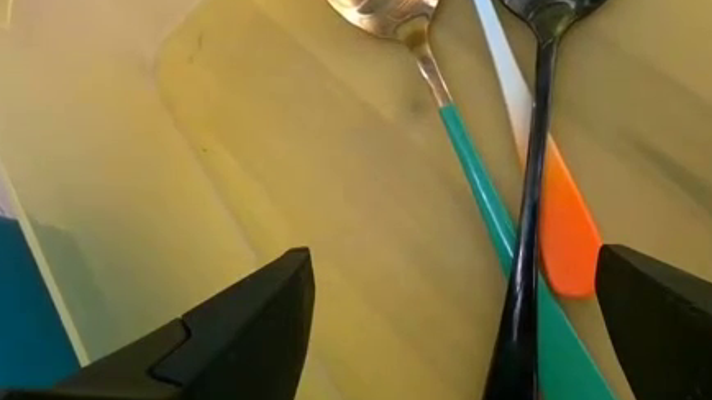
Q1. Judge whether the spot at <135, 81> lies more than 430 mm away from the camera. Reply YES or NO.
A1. NO.

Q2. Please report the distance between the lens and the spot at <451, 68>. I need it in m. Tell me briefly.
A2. Seen from the camera, the spot at <451, 68> lies at a depth of 0.156 m.

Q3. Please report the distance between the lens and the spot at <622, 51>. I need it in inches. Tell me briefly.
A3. The spot at <622, 51> lies at roughly 5.4 in from the camera.

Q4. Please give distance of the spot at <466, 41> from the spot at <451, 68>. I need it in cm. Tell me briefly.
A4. The spot at <466, 41> and the spot at <451, 68> sit about 0.9 cm from each other.

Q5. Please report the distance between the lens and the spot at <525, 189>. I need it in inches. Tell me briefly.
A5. The z-distance from the camera to the spot at <525, 189> is 5.5 in.

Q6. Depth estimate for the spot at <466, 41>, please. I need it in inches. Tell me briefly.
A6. The z-distance from the camera to the spot at <466, 41> is 6.1 in.

